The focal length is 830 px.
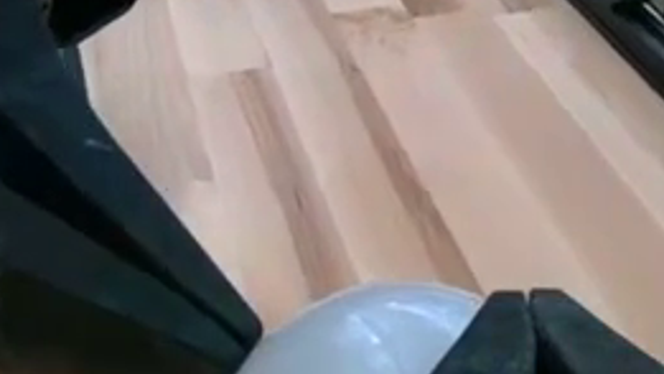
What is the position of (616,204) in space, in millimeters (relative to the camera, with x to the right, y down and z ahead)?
(113, 7, 316)

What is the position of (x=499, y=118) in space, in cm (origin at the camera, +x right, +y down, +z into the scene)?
(7.4, -3.0, 35.7)

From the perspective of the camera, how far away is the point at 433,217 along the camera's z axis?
316mm

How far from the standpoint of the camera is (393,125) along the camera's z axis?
35.6cm

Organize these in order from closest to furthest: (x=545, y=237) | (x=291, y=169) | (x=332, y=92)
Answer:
1. (x=545, y=237)
2. (x=291, y=169)
3. (x=332, y=92)

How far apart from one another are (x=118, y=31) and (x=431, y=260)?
0.666 feet

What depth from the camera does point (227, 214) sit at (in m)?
0.32

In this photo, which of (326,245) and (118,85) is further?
(118,85)

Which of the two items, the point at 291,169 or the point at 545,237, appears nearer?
the point at 545,237

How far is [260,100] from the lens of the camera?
37.3cm

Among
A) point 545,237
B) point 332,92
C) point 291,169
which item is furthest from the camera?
point 332,92

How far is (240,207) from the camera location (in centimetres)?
32.7

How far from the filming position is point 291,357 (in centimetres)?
13.1

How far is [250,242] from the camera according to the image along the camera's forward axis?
0.31 metres

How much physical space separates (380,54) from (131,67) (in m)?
0.11

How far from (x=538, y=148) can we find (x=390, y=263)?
0.09 metres

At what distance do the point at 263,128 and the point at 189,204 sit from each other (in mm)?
50

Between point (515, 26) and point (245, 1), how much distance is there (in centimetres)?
13.7

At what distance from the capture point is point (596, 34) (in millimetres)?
398

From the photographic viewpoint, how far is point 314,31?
0.41m

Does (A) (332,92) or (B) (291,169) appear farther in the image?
(A) (332,92)

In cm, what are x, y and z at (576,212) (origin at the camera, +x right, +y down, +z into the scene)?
(9.5, 1.0, 31.4)

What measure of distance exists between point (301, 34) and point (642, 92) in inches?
6.45
